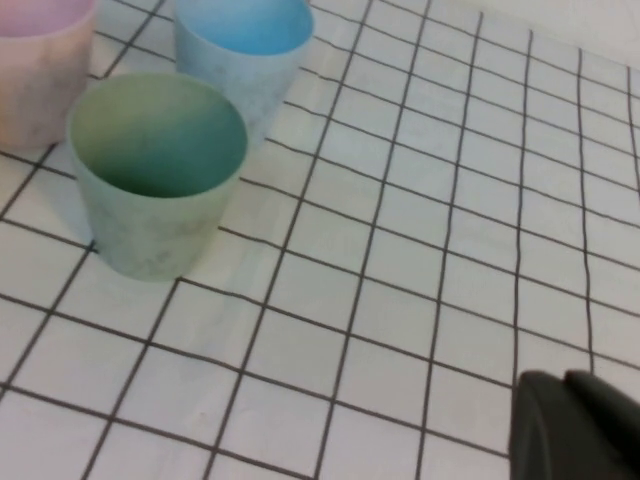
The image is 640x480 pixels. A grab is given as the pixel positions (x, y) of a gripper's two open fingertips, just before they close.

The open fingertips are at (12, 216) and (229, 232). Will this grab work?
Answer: No

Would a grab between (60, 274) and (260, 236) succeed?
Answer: No

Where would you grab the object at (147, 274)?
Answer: [[55, 164], [255, 185]]

